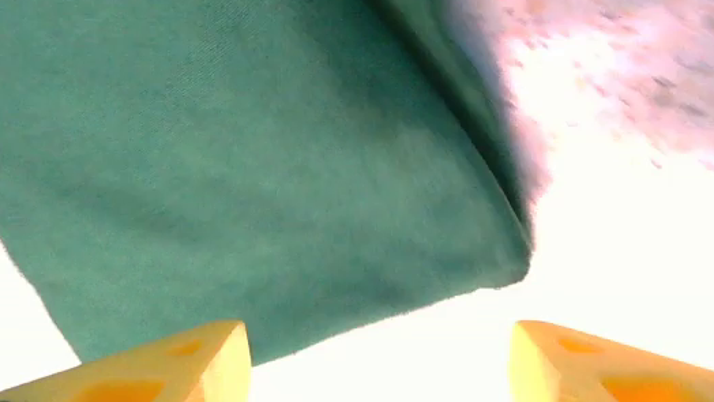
In the gripper's forward direction, the gap from the tips to the green cloth at pixel 211,109 measures 7.2 centimetres.
To face the green cloth at pixel 211,109 head-on, the arm should shift in its camera frame up.
Compared with the fingertips, the green cloth at pixel 211,109 sits off to the side by 4.7 centimetres to the left.
